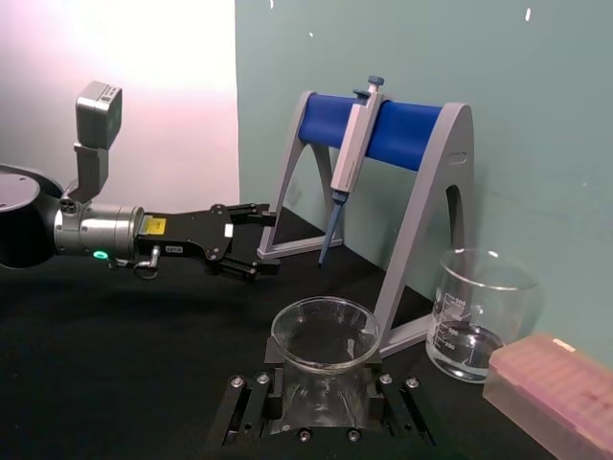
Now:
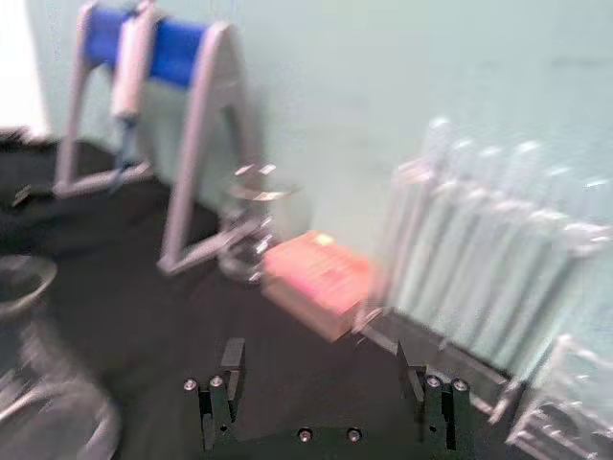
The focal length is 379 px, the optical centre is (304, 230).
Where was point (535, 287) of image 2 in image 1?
out of view
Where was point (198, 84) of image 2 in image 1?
[427, 164]
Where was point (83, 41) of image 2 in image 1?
[301, 125]
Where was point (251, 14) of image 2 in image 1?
[475, 92]
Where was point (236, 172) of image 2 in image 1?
[450, 255]
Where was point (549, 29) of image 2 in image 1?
out of view
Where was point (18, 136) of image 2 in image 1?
[249, 210]
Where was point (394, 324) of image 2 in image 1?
out of view
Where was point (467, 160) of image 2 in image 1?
out of view
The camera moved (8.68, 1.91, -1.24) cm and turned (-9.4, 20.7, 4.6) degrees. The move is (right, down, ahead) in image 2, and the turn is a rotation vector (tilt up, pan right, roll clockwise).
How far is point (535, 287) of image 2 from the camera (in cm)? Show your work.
Match in image 1: out of view, so can't triangulate
Depth: about 33.4 cm
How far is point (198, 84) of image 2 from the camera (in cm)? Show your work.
Match in image 1: (427, 164)
Lens distortion: small
With the camera's turn undone = (427, 164) rotated by (9.4, -20.7, -4.6) degrees = (280, 97)
Parallax in x = 280 - 198 = 82 px
Pixels from centre = 280 - 304 = -24 px
Depth = (focal length * move right - pixels from centre * move ahead) / parallax = (379 * 8.68 - (-24) * (-1.24)) / 82 = (3289.72 - 29.76) / 82 = 3259.96 / 82 = 39.8 cm
